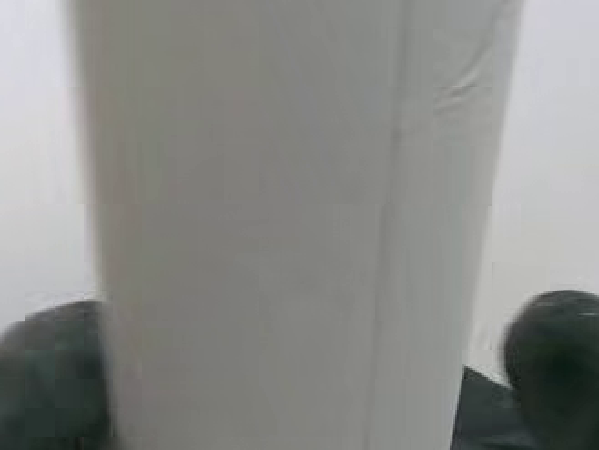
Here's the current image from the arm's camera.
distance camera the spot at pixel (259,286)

roughly 6.4 centimeters

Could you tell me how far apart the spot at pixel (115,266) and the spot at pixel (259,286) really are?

roughly 1.5 centimeters

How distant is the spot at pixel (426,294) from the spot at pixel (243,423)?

roughly 2.2 centimeters

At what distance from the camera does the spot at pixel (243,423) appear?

roughly 7.0 centimeters

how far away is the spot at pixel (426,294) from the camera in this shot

roughly 7.2 centimeters

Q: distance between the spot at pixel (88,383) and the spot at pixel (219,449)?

roughly 1.6 centimeters

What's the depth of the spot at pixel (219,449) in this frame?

roughly 7.1 centimeters

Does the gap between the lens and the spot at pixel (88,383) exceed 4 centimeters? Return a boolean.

true

